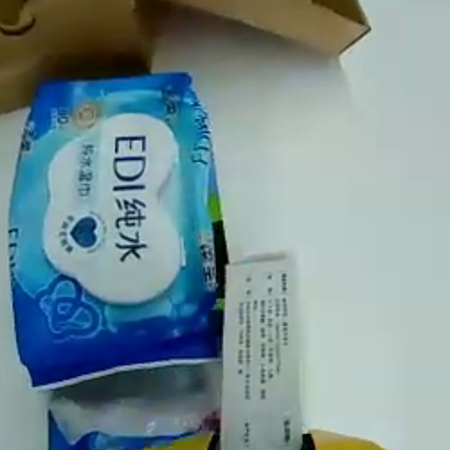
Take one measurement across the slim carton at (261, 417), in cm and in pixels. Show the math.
Real span: about 2.6 cm
Edges: (221, 418), (301, 417)
Apparent span = sqrt((301 - 221)^2 + (418 - 417)^2) = 80 px
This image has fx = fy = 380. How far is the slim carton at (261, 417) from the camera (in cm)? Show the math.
Distance from the camera = focal length * real span / apparent span = 380 * 2.6 / 80 = 12.3 cm
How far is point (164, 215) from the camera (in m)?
0.187
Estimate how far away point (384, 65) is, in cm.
26.8
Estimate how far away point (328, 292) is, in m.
0.222
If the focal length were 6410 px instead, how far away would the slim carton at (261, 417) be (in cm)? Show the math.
Distance from the camera = focal length * real span / apparent span = 6410 * 2.6 / 80 = 208.3 cm
